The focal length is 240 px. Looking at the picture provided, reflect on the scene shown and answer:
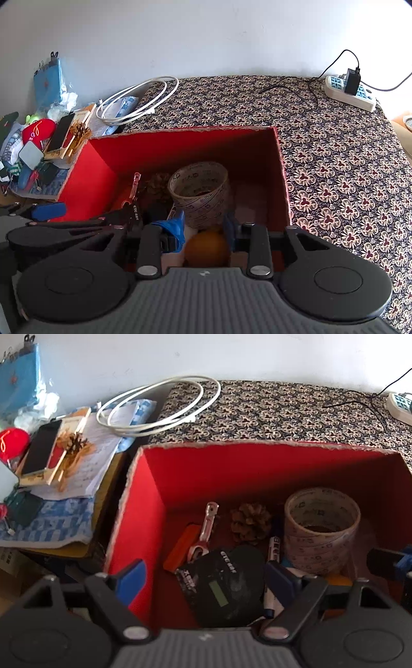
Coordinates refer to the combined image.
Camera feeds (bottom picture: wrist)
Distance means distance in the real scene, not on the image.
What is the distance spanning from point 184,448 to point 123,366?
0.478 metres

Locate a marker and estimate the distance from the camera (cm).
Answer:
(273, 545), 26.4 cm

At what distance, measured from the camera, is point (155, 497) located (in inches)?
10.58

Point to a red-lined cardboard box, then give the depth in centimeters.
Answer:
(148, 498), 24.8 centimeters

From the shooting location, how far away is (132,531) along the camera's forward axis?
0.205 metres

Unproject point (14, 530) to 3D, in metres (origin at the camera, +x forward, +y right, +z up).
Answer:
(0.358, -0.382, -0.056)

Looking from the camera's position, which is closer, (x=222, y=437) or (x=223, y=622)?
(x=223, y=622)

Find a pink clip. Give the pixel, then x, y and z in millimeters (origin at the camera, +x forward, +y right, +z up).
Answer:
(208,523), at (280, 3, -27)

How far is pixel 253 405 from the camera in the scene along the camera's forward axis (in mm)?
465

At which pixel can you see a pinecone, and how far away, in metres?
[251,520], 0.266 metres

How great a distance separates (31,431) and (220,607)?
2.231 ft

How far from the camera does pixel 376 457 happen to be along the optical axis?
211mm

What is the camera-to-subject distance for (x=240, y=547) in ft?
0.891

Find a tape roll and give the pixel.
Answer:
[322,530]

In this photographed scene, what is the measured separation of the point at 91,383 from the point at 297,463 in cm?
62.1

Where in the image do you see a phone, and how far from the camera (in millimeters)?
(41, 446), 431 millimeters

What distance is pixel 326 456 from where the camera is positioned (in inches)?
8.70

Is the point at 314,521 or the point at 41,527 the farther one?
the point at 41,527

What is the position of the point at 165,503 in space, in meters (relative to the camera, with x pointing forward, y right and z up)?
(0.295, -0.051, -0.003)

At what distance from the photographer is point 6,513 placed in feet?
1.243

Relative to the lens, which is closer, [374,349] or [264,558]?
[264,558]

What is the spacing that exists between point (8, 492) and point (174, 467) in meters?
0.358

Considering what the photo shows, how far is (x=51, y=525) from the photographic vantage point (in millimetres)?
355
